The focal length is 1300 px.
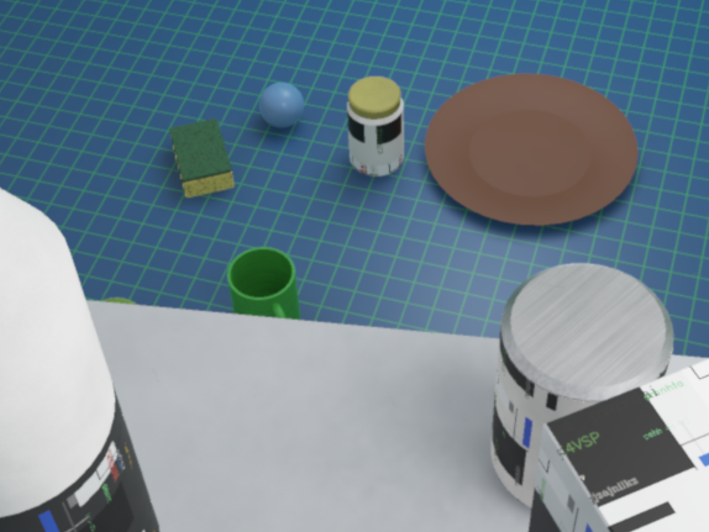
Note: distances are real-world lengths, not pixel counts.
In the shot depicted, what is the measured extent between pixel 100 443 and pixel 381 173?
113.9 cm

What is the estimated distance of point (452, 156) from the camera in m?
1.608

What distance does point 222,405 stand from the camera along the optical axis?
2.211ft

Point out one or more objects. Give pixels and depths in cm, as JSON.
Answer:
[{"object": "plate", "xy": [531, 148], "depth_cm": 161.9}, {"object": "can", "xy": [570, 357], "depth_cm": 55.1}, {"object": "jar", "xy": [376, 126], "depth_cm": 153.2}, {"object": "sponge", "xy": [201, 157], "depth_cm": 159.0}]

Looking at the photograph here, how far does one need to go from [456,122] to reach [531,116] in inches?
3.83

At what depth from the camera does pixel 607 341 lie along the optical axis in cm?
55.6

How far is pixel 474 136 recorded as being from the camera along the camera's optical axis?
1637mm

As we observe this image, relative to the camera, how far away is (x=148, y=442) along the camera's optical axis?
0.661m

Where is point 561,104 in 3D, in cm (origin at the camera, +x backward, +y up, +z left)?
(-166.0, 20.6, -26.3)

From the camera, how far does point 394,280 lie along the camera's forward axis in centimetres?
150.0

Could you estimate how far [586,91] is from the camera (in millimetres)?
1665

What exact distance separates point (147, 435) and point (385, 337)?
0.447 ft

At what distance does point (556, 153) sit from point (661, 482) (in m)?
1.232

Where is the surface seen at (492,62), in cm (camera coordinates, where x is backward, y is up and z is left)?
(-172.8, 27.0, -18.2)

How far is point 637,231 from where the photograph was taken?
153.3 centimetres
